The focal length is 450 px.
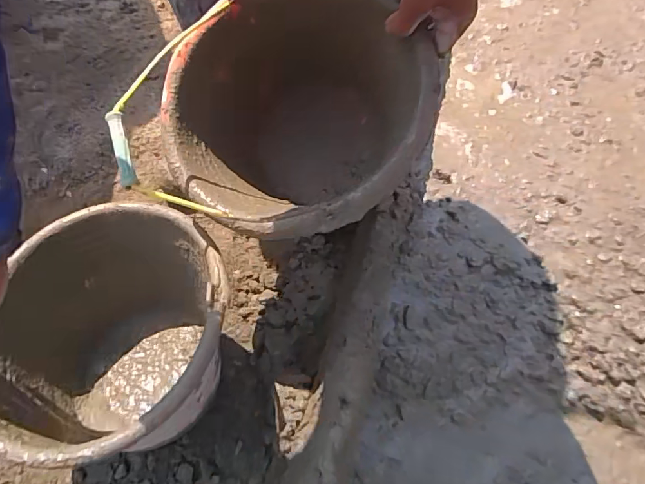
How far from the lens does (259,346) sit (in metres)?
0.69

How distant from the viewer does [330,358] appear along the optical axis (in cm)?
59.9

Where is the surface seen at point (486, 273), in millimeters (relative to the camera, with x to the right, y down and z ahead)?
(269, 52, 804)

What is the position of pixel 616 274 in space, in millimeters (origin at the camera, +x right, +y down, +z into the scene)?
(484, 53, 825)

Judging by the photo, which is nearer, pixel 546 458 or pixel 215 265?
pixel 215 265

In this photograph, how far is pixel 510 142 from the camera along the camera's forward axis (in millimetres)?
902

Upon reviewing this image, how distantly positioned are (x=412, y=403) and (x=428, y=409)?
2.8cm

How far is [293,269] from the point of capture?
75.9 centimetres

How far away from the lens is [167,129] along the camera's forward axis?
0.49 metres

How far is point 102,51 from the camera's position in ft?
3.10

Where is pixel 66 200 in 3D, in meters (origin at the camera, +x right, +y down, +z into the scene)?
(-0.467, -0.076, 0.762)

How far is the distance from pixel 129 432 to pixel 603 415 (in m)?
0.74

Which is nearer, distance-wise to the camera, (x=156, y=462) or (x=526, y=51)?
(x=156, y=462)

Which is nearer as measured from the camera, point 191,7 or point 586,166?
point 191,7

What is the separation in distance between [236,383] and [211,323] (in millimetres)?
253

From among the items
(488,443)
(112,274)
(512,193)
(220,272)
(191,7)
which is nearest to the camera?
(220,272)

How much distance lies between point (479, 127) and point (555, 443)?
0.56 m

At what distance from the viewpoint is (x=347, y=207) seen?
446 mm

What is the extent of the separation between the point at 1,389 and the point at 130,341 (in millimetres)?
214

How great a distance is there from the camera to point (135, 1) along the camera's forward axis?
1.06 metres

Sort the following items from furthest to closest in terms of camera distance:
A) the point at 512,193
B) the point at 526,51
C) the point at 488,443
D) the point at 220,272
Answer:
the point at 526,51 → the point at 512,193 → the point at 488,443 → the point at 220,272

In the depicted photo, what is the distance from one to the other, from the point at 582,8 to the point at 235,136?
90.6cm

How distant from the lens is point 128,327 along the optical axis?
25.89 inches
